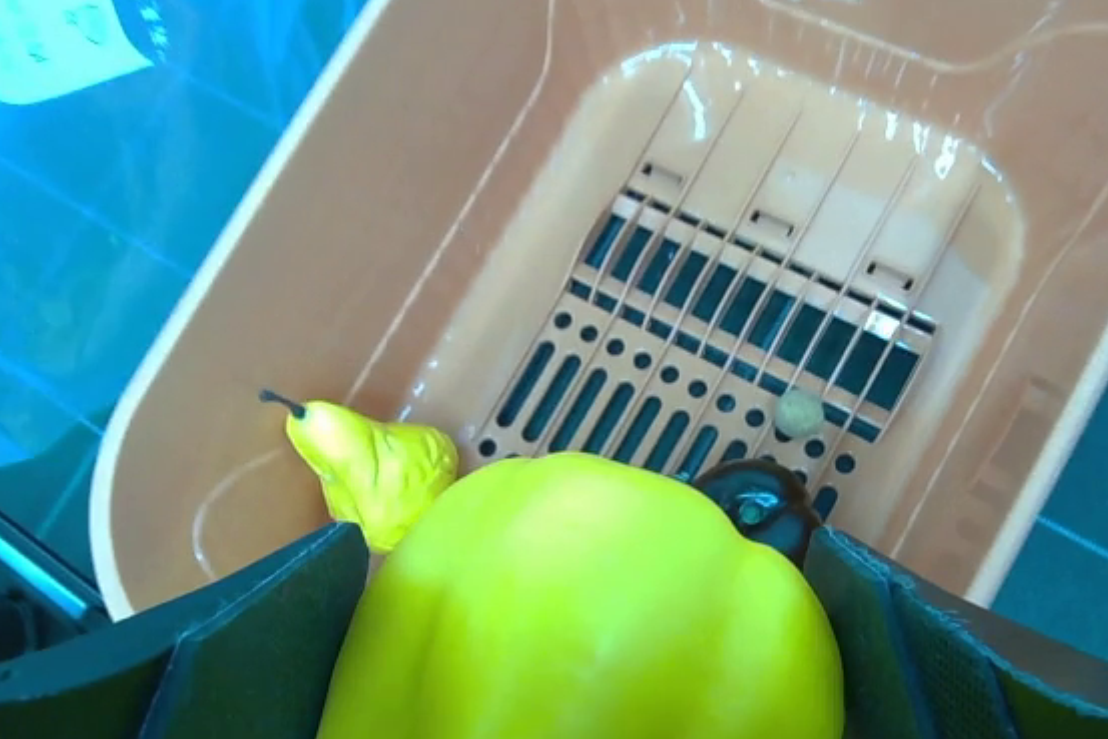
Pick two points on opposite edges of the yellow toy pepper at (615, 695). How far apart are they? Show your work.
True span ~ 7.3 cm
Edge pixels: (329, 695), (840, 695)
Apparent span = 840 - 329 = 511 px
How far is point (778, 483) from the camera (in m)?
0.320
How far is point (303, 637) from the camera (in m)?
0.112
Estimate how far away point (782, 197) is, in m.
0.396
